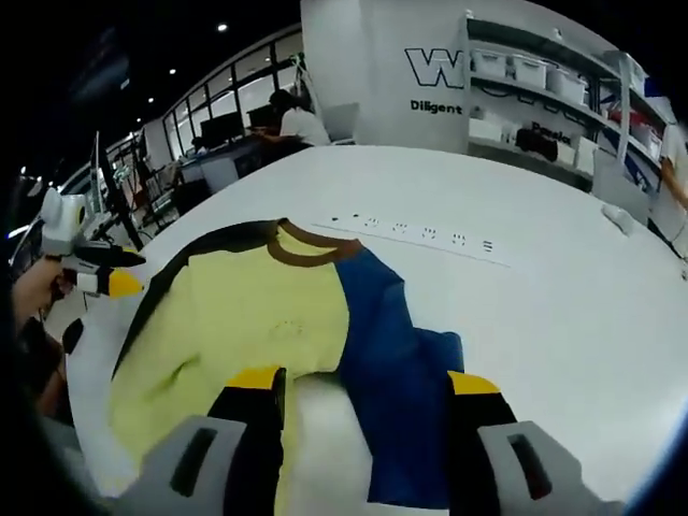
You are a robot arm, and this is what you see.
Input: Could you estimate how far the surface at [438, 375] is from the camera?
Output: 0.14 meters
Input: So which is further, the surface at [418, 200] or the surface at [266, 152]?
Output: The surface at [266, 152]
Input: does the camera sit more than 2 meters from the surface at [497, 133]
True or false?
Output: False
